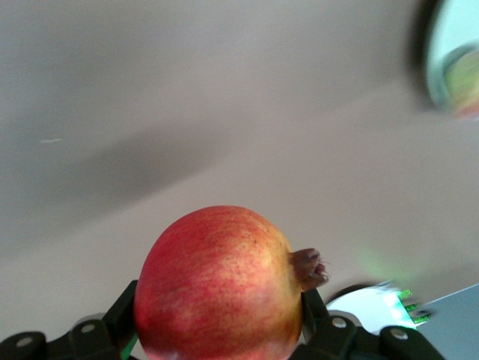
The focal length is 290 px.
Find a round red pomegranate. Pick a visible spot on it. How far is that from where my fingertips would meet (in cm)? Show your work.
Where the fingertips would meet: at (222, 286), depth ~ 16.4 cm
Round red pomegranate: at (221, 281), depth ~ 11.1 cm
Forward = object depth - fingertip depth = 11.1 - 16.4 = -5.3 cm
Right of the fingertips ~ 0.3 cm
Down from the fingertips ~ -2.1 cm
Total distance = sqrt(forward**2 + right**2 + down**2) = sqrt((-5.3)**2 + 0.3**2 + (-2.1)**2) = 5.7 cm
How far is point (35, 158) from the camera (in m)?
0.280
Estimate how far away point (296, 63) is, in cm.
27.7
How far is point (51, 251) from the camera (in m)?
0.358
